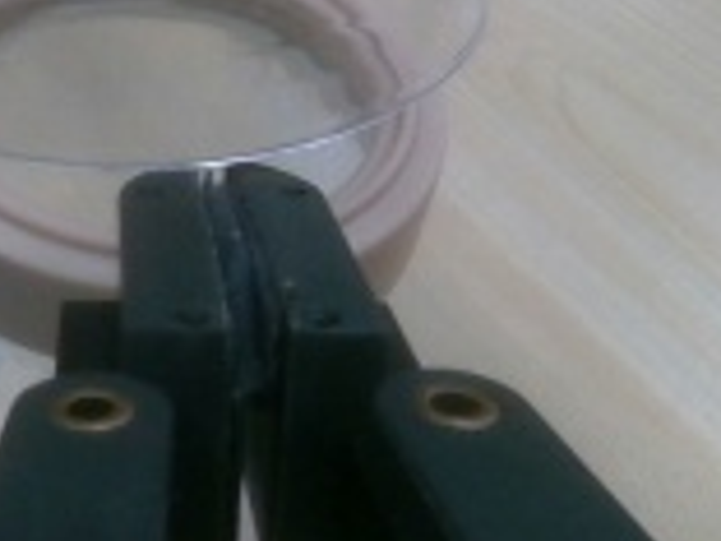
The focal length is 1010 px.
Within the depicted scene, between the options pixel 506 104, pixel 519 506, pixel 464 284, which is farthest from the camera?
pixel 506 104

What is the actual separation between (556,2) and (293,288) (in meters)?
0.280

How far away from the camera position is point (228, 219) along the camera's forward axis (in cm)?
9.6

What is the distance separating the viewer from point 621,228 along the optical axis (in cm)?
27.6

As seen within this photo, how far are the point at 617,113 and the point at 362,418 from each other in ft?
0.811

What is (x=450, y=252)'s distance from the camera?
0.841 feet

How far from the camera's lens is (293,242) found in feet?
0.301

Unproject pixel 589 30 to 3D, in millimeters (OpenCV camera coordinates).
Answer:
(69, -76, 334)

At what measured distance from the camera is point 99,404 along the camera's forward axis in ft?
0.234

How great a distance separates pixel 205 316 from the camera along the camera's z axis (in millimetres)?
79

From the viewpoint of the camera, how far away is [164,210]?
0.093 metres

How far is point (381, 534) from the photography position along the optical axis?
74 mm

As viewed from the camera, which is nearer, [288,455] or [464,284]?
[288,455]

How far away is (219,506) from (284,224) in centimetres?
2.8

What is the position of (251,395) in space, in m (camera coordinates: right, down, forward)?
(-0.009, 0.010, 0.084)

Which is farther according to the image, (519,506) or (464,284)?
(464,284)

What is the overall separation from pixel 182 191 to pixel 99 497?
0.041m

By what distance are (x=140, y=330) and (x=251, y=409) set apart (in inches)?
0.51

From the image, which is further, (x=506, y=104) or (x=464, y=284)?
(x=506, y=104)

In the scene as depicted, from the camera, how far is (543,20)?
0.333m

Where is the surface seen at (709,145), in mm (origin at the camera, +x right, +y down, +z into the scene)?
(94, -36, 307)

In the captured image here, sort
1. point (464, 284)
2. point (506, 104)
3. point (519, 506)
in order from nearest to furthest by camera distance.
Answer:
point (519, 506) < point (464, 284) < point (506, 104)
